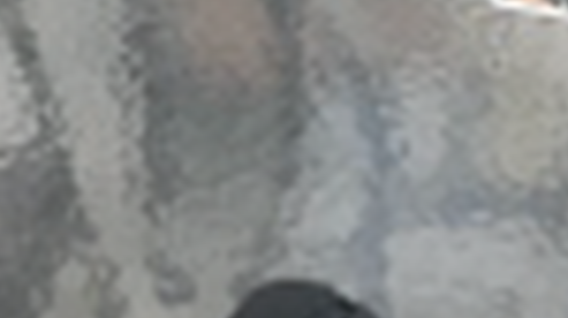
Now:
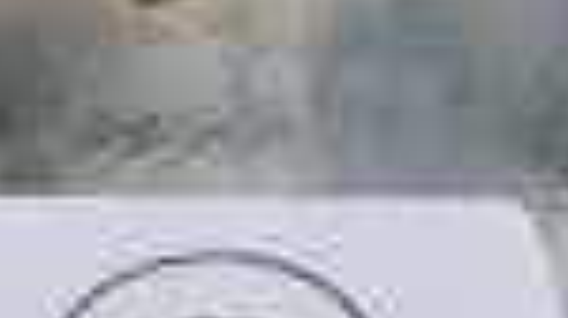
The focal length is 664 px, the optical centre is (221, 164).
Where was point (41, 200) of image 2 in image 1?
out of view
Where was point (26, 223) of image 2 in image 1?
out of view
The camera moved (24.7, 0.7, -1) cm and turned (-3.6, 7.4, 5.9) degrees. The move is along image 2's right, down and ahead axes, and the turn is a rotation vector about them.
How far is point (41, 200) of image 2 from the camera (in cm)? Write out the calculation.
Same point in image 1: out of view, so can't triangulate
Depth by eye: about 26.8 cm
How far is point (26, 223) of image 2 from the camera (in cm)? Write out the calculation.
Same point in image 1: out of view, so can't triangulate
Depth by eye: about 26.0 cm
